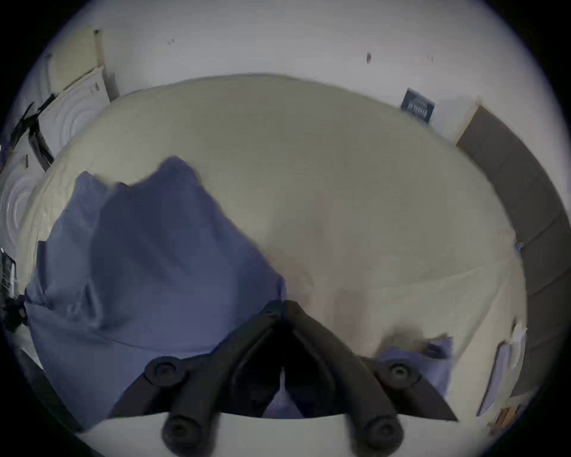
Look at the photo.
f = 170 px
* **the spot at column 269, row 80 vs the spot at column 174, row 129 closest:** The spot at column 174, row 129.
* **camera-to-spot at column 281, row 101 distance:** 31 cm.
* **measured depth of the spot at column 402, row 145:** 27 cm.
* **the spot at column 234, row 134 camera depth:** 22 cm.
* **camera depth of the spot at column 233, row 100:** 30 cm.
